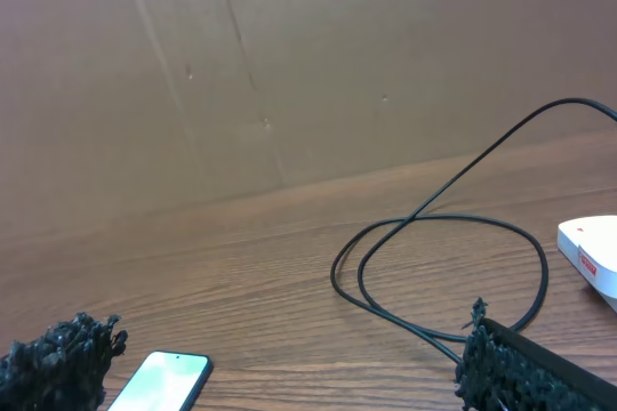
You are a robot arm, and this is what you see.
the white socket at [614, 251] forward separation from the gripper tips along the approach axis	0.158 m.
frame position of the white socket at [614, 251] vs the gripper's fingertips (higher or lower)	Higher.
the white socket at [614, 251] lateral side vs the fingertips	Right.
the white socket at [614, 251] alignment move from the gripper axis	Right 0.234 m / down 0.071 m.
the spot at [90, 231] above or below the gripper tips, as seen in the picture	Above.
